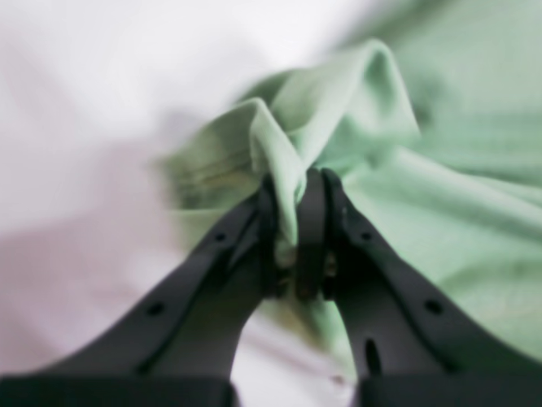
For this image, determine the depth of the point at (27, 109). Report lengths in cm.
16.8cm.
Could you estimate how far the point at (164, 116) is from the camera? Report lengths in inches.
6.2in.
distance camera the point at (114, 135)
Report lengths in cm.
16.2cm.
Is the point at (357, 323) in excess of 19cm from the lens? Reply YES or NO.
NO.
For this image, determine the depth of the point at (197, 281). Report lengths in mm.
71mm.
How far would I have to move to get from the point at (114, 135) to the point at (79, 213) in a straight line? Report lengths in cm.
4.5cm.
